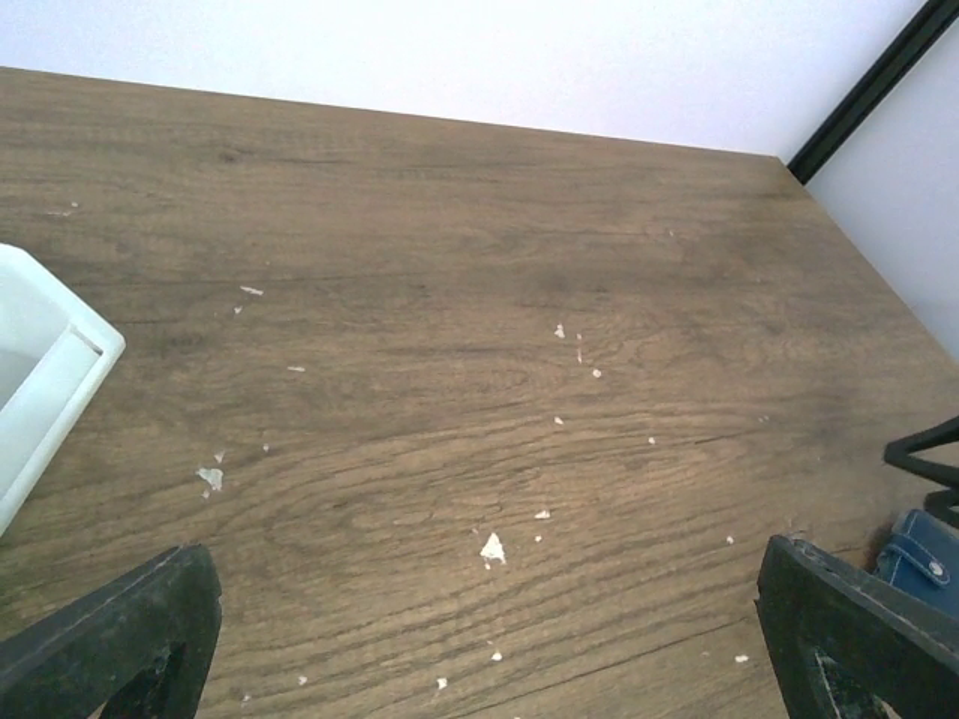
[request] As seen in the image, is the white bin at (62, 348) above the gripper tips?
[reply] yes
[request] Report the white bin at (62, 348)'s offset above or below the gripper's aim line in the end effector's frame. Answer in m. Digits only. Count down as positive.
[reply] 0.042
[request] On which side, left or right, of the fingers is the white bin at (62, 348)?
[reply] left
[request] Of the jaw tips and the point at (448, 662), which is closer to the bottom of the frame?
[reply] the point at (448, 662)
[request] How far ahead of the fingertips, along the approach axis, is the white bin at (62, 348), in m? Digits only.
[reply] 0.193
